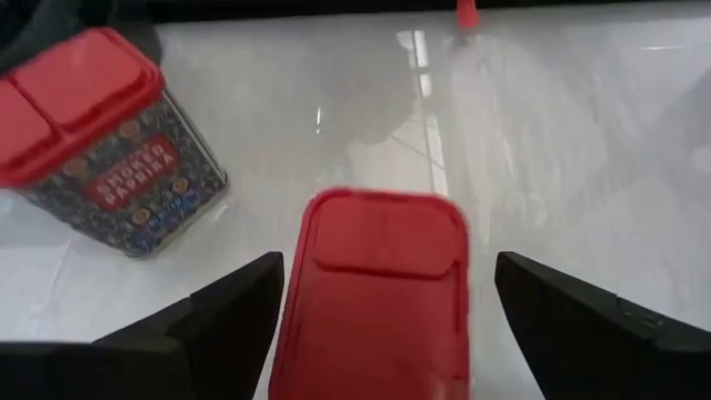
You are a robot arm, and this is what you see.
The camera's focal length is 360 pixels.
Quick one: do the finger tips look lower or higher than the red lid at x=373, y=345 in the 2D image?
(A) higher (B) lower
(A) higher
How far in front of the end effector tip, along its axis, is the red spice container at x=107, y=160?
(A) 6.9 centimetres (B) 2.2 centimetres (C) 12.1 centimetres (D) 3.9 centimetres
(D) 3.9 centimetres
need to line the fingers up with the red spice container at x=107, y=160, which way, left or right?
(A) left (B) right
(A) left
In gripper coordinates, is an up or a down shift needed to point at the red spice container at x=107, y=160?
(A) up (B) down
(A) up
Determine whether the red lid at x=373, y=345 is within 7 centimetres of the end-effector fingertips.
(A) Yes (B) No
(A) Yes
